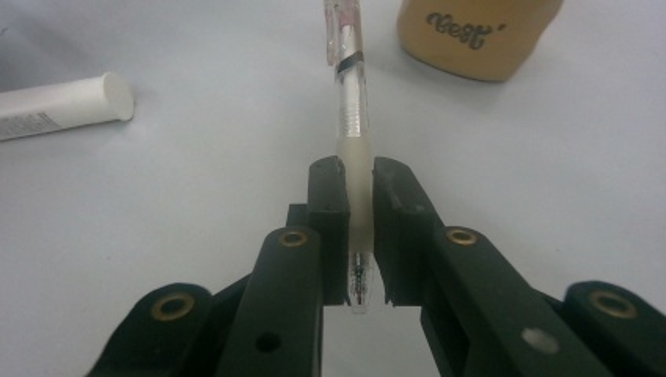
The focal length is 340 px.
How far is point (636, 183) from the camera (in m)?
0.166
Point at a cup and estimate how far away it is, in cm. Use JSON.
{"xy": [475, 35], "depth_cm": 17.2}
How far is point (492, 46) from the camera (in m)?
0.175
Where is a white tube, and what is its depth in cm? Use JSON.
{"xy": [57, 106], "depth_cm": 18.1}
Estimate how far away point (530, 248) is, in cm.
15.3
